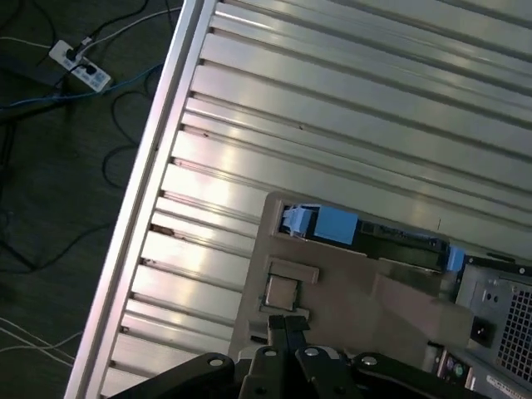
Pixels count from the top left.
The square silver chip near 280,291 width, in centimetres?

3

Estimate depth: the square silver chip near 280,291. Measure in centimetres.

36

